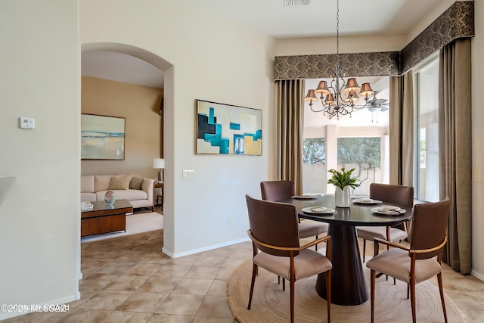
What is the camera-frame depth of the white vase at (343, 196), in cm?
235.4
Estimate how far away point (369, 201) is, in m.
2.545
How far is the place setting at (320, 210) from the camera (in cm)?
210.4
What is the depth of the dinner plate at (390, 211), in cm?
206.2
